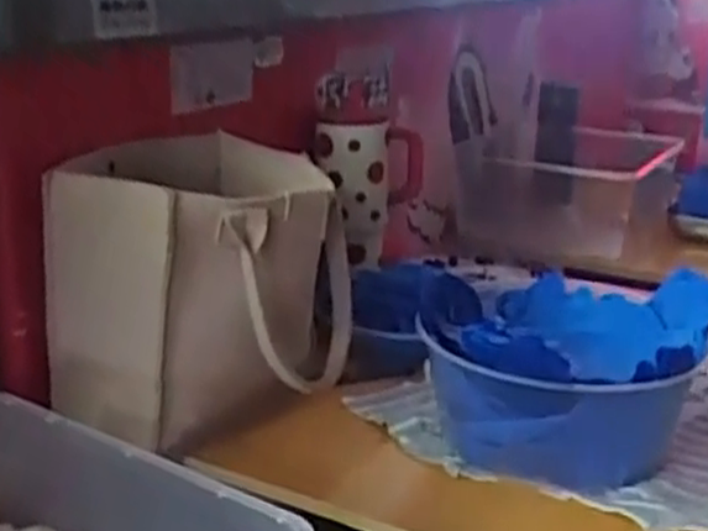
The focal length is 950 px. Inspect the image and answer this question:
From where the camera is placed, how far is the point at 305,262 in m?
0.78

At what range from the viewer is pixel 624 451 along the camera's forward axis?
69.5 centimetres

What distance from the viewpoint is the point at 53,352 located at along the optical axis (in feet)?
2.52

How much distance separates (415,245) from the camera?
1.34 metres

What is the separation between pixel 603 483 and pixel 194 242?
0.36 meters

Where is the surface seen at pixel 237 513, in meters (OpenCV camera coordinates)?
(-0.063, 0.135, 0.516)

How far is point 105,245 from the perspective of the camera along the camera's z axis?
72.1 cm

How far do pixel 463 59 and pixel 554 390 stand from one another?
28.14 inches

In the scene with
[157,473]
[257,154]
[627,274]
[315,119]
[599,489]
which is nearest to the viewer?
[157,473]

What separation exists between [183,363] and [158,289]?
6.4 centimetres

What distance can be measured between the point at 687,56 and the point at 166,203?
2.31 m

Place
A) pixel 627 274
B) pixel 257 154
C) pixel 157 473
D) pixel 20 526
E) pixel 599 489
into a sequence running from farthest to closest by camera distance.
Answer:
pixel 627 274 > pixel 257 154 > pixel 599 489 > pixel 20 526 > pixel 157 473

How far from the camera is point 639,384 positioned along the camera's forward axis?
65.7 centimetres

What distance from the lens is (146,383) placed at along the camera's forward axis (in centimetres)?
73.3

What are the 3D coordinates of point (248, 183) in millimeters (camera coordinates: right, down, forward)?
(-96, -75, 865)

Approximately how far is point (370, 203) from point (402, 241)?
0.733 ft

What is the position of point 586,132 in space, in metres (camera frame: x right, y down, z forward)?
(0.412, -0.236, 1.667)

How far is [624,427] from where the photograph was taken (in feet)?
2.23

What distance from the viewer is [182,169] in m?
0.86

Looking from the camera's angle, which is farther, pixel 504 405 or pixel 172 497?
pixel 504 405

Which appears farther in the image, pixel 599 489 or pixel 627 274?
pixel 627 274

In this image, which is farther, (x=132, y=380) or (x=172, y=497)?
(x=132, y=380)

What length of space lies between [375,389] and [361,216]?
0.27 m
